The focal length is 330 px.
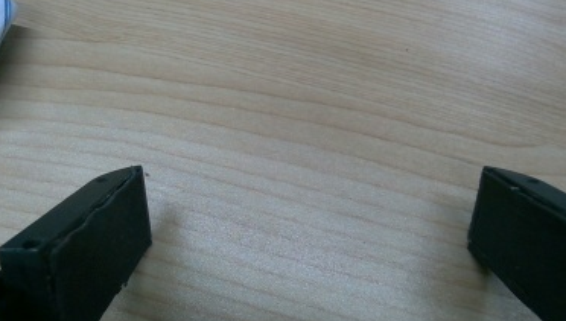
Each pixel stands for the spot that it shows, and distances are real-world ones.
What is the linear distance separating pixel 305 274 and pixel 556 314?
5.3 centimetres

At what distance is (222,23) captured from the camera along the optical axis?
13.3 cm

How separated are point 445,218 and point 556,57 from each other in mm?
85

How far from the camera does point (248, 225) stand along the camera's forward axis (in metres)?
0.096

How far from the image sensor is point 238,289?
8.9cm

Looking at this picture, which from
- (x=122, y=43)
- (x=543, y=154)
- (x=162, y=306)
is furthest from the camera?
(x=122, y=43)

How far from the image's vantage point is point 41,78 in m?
0.121

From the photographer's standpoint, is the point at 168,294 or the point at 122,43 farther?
the point at 122,43

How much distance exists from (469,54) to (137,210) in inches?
5.03

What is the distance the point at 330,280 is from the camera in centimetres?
9.0

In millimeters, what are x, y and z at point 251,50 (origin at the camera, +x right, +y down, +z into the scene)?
(-12, -42, 127)

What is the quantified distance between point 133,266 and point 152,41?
0.090 metres

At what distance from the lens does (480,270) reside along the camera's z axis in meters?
0.091

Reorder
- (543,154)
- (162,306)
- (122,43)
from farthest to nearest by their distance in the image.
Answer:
(122,43) → (543,154) → (162,306)

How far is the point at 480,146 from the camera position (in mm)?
109

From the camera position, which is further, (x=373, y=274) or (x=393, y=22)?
(x=393, y=22)

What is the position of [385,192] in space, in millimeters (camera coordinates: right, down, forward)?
(31, 10, 101)

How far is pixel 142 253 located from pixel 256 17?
0.326 feet

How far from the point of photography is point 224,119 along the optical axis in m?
0.113

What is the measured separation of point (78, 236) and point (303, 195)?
60mm

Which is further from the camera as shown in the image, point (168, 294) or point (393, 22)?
point (393, 22)

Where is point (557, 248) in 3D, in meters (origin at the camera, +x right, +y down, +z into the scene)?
(0.050, 0.016, 0.061)

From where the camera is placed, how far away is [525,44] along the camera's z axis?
12.9 centimetres
